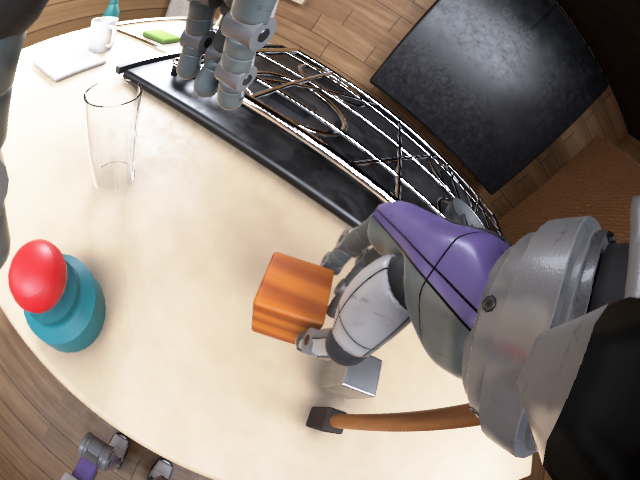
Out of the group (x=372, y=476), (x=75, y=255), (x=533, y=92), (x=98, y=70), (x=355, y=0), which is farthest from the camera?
(x=355, y=0)

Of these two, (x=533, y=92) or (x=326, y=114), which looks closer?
(x=326, y=114)

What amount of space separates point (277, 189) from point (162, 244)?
8.25 inches

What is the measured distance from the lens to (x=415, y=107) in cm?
115.3

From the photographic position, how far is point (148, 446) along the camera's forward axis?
131 millimetres

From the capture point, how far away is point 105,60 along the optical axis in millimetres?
320

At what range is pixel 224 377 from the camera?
211mm

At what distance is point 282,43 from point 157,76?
129.9cm

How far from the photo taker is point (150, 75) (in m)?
0.354

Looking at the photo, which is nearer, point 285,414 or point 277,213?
point 285,414

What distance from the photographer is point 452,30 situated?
2.619 ft

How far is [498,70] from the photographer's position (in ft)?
2.756

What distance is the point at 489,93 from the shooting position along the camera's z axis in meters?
0.944

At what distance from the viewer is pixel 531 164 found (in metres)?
1.247

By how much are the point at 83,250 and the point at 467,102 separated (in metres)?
1.545

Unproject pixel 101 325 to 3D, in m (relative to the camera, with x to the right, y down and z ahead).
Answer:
(-0.206, 0.081, 0.160)

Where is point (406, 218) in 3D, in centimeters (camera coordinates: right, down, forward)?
(3.6, -0.9, 10.0)

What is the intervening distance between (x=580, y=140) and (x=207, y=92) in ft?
7.147

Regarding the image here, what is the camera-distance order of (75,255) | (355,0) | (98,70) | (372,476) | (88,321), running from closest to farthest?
(88,321) < (75,255) < (372,476) < (98,70) < (355,0)

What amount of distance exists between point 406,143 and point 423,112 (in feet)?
1.459

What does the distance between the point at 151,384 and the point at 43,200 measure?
267 millimetres

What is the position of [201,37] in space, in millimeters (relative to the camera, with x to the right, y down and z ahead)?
(-57, -97, 81)

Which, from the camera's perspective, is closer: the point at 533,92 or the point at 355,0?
the point at 533,92
